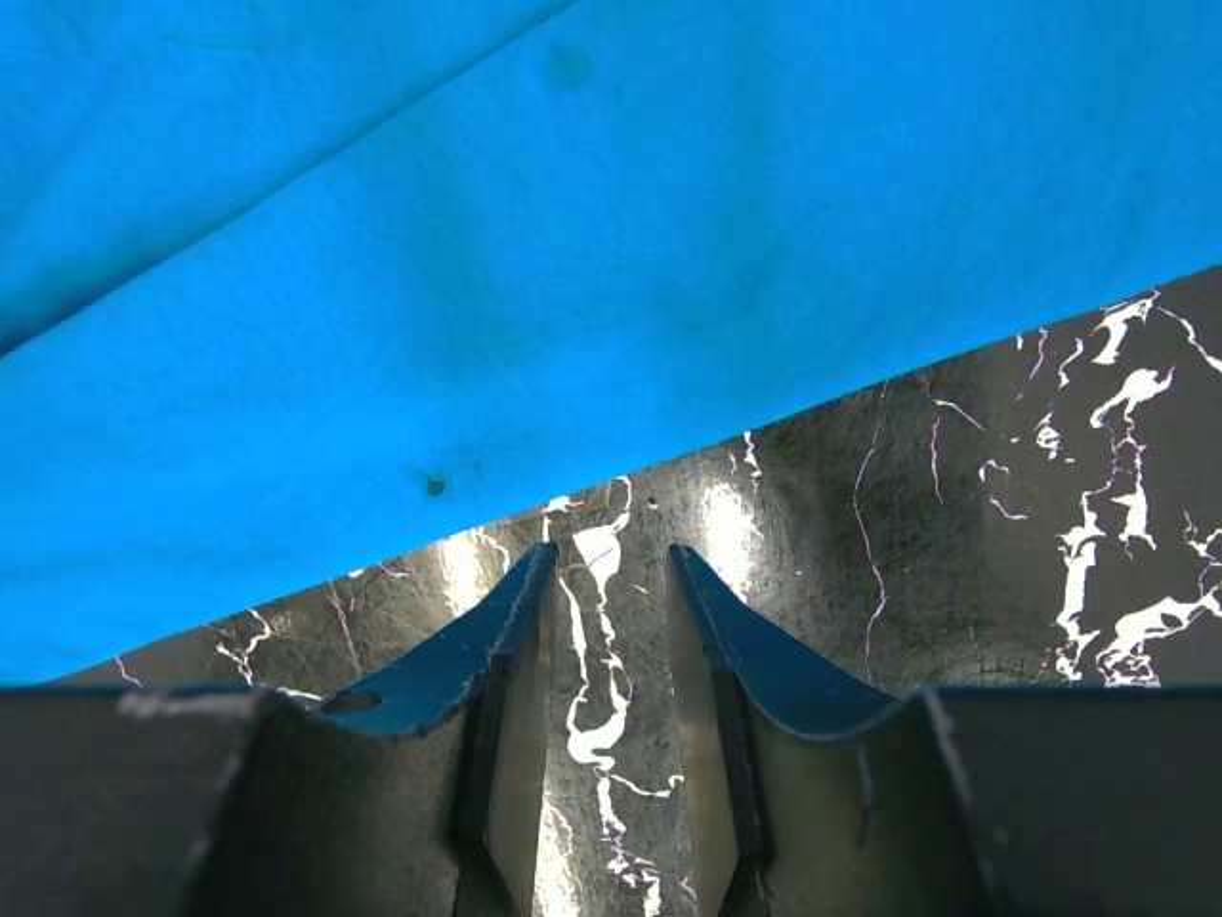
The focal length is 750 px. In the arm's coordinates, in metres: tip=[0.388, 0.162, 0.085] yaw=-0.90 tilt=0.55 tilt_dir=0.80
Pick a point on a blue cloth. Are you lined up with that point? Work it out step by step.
Blue cloth: pixel (375, 276)
Spot straight below the gripper: (631, 455)
Gap right in the image ≈ -0.068 m
Gap up in the image ≈ 0.051 m
Image right, in the arm's axes = (cos(yaw), sin(yaw)) = (cos(-0.90), sin(-0.90)) = (0.622, -0.783)
Image up, in the arm's axes = (-sin(yaw), cos(yaw)) = (0.783, 0.622)
Move = gap right · image right + gap up · image up = -0.068 · (0.622, -0.783) + 0.051 · (0.783, 0.622) = (-0.002, 0.085) m
Goal = tip + move = (0.388, 0.162) + (-0.002, 0.085) = (0.386, 0.247) m
Distance to move = √((-0.002)² + 0.085²) = 0.085 m
Lined up (within 0.02 m)? 0.085 ≥ 0.02, so no
